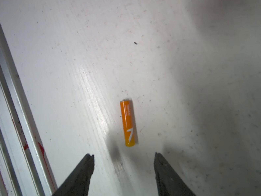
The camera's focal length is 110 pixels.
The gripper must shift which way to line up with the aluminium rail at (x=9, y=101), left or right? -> left
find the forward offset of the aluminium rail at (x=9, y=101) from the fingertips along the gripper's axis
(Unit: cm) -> 6.2cm
